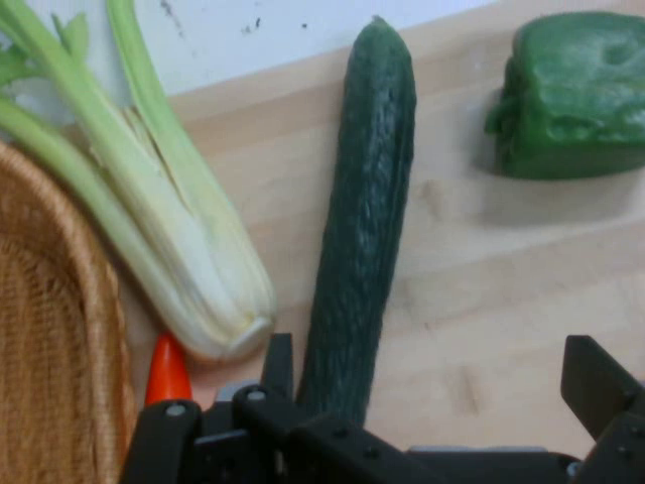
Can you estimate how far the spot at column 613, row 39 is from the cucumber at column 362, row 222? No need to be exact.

14 cm

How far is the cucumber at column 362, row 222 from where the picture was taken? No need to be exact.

29 cm

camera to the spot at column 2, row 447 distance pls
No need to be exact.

33 cm

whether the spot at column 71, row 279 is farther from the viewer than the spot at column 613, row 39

Yes

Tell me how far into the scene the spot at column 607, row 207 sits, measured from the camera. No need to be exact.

31 cm

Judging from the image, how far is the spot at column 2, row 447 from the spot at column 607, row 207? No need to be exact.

34 cm

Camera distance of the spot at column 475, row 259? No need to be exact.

31 cm

